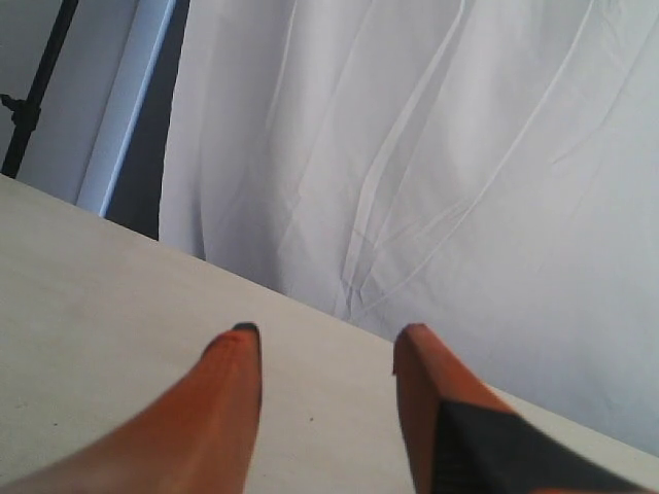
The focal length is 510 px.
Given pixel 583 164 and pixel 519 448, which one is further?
pixel 583 164

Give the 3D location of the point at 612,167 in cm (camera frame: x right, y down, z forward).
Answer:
(37.1, -7.4, 67.0)

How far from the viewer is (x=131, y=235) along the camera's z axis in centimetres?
59.9

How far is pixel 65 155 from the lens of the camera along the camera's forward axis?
77.5 centimetres

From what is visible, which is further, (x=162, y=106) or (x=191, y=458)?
(x=162, y=106)

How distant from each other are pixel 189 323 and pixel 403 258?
333 millimetres

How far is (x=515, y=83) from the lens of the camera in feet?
2.098

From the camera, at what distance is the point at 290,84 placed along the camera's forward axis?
2.128ft

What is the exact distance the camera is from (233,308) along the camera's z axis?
1.788ft

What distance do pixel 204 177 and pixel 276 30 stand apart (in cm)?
22.4

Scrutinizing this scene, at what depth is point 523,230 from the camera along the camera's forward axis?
697mm

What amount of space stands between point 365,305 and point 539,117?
0.345 metres

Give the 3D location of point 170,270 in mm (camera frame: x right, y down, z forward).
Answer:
(-175, 51, 563)

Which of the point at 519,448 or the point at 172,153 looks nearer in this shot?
the point at 519,448

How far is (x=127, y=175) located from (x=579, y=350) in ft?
2.428

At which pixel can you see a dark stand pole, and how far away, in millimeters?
[36,94], 598 millimeters

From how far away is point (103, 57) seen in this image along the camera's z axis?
73.4 centimetres

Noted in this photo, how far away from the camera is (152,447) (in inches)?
2.69
